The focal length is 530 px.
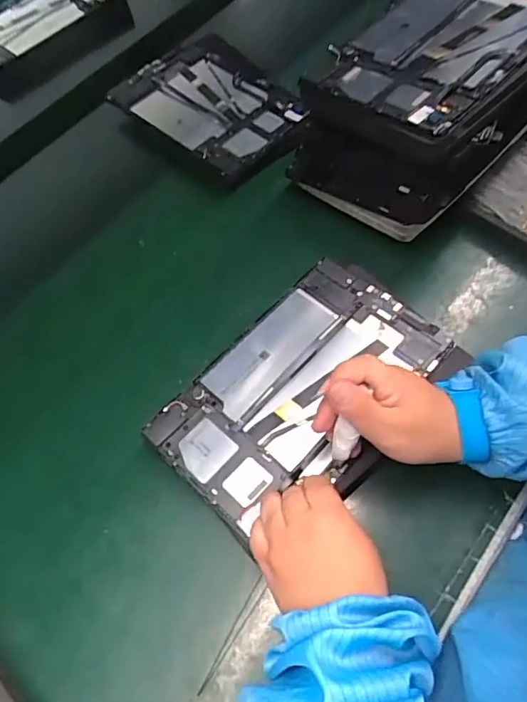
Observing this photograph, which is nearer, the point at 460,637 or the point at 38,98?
the point at 460,637

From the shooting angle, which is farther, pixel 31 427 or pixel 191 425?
pixel 31 427

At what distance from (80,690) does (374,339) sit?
0.36 m

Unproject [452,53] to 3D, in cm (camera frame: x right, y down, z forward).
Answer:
(16.3, -25.6, 45.3)

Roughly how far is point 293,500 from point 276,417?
9.0cm

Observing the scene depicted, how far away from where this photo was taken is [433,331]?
458 millimetres

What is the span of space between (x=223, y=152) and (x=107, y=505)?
0.41 meters

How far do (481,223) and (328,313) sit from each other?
18.6cm

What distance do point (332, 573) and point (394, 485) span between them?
0.12 meters

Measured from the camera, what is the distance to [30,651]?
403mm

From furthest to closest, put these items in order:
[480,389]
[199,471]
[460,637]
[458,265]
[458,265] → [199,471] → [480,389] → [460,637]

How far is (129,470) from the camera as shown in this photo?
18.27 inches

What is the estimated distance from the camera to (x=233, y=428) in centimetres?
44.0

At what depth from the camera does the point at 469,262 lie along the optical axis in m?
0.53

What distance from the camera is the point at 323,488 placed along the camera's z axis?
0.37 metres

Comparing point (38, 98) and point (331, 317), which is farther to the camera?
point (38, 98)

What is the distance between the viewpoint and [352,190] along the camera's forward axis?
532 millimetres

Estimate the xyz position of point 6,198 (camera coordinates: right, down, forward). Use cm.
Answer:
(-40.5, -24.0, 82.8)

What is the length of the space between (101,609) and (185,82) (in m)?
0.63

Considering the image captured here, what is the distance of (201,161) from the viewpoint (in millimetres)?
619

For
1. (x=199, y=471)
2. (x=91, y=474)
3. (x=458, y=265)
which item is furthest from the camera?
(x=458, y=265)

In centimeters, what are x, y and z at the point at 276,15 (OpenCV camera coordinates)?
(2.5, -64.8, 101.7)

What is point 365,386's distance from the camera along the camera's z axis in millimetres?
358
